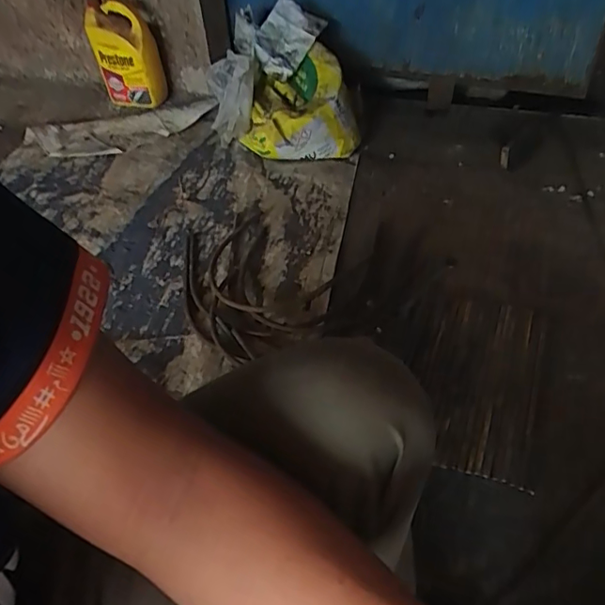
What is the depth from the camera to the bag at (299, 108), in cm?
151.1
